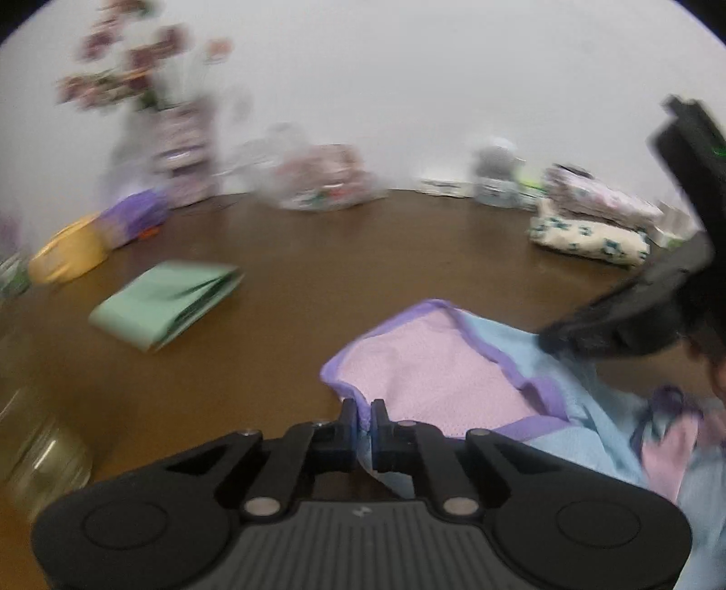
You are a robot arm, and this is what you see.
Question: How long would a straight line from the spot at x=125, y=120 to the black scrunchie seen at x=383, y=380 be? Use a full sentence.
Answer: I can't answer that: there isn't a black scrunchie in the photo.

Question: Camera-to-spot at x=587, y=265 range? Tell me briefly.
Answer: 354 mm from the camera.

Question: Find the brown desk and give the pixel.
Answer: x=363, y=254

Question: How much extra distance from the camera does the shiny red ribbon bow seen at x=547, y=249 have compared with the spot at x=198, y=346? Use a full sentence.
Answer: I'd need a view that shows the shiny red ribbon bow, and this one doesn't.

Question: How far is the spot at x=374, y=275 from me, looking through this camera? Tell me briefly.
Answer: It's 326 mm away.

